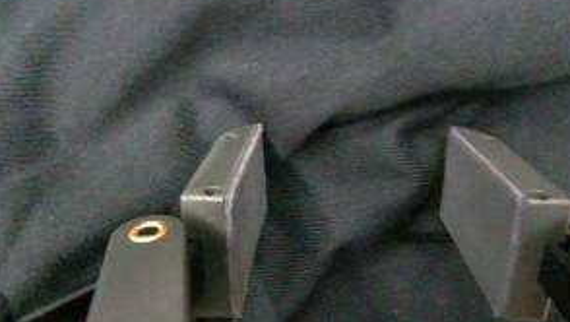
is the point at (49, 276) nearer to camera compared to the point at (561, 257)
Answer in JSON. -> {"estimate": false}
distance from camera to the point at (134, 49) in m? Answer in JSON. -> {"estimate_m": 0.105}
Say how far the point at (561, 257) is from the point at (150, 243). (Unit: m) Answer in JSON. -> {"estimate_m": 0.063}
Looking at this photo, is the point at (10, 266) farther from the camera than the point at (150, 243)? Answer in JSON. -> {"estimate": true}
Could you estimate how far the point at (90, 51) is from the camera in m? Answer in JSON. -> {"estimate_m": 0.110}
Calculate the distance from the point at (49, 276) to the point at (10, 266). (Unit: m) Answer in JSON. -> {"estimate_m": 0.009}
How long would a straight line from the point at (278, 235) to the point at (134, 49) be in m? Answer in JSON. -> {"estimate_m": 0.058}
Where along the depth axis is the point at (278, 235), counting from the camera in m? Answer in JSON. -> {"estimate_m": 0.097}
